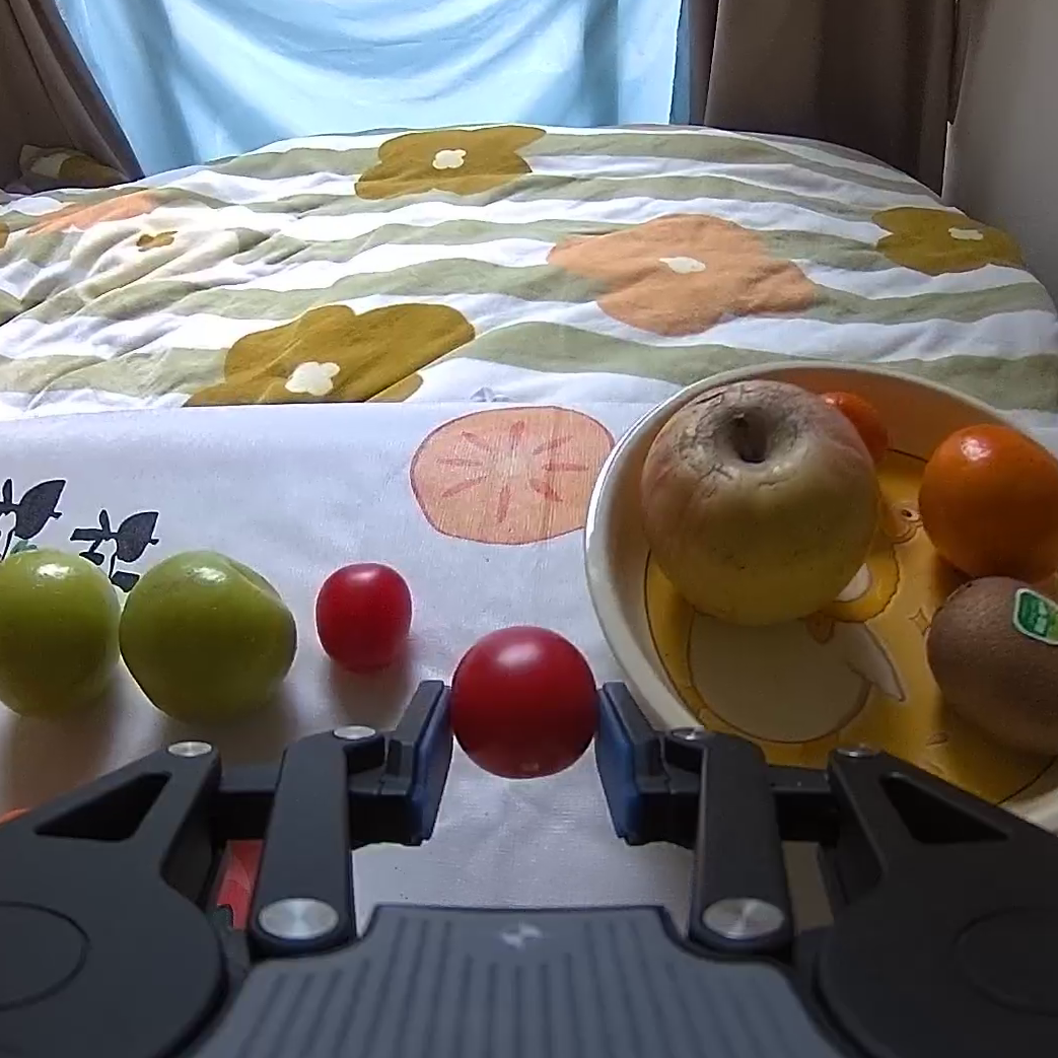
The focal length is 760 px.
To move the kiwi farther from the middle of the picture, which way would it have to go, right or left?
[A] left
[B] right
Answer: [B]
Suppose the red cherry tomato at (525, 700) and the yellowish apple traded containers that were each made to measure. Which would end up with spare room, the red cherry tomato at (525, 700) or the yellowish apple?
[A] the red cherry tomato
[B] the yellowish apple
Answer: [A]
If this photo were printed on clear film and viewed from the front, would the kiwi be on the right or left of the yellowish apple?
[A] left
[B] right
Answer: [B]
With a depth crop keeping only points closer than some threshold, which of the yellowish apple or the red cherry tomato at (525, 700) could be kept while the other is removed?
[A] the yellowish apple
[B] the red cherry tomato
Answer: [B]
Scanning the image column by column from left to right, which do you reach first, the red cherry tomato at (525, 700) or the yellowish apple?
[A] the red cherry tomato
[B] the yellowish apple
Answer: [A]
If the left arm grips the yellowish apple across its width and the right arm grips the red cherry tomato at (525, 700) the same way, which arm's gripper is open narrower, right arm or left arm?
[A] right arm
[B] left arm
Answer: [A]
